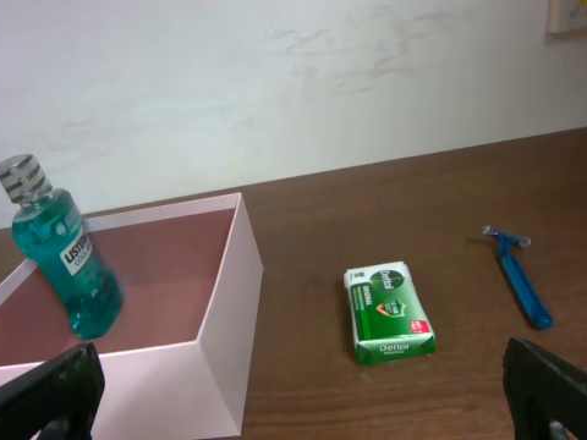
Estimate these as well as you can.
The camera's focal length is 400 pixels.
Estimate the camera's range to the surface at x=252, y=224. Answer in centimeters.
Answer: 52.2 centimeters.
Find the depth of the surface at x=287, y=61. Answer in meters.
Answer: 0.554 meters.
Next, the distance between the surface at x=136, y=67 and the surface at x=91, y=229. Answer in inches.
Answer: 10.9 inches.
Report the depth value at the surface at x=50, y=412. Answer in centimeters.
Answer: 7.9 centimeters.
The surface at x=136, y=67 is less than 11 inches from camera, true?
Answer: No.
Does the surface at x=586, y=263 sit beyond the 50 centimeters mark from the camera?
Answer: No.
